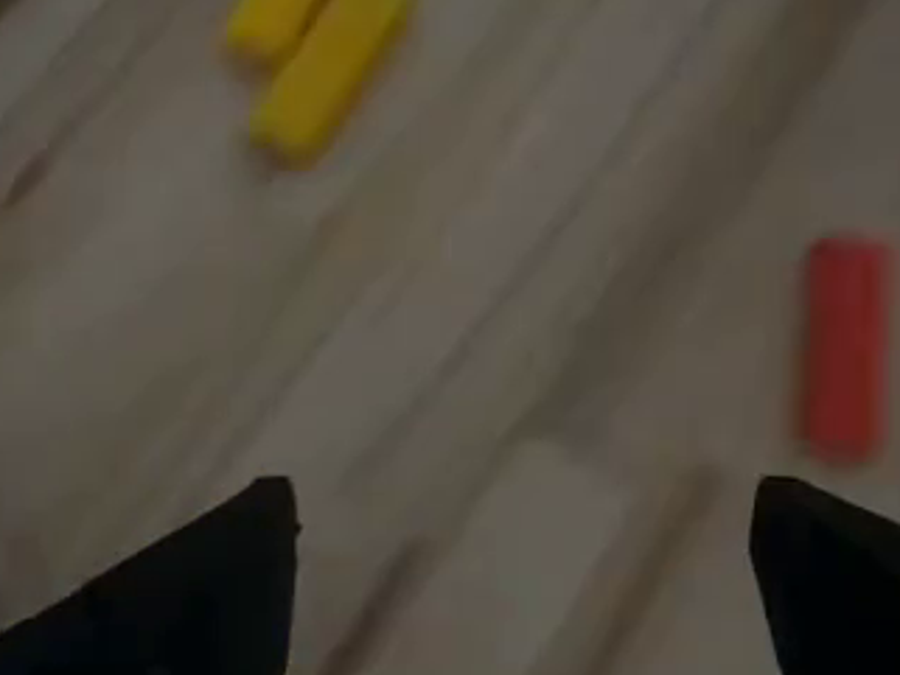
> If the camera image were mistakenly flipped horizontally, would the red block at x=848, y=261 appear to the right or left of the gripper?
Left.
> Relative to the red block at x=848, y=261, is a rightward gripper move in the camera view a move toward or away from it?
Toward.
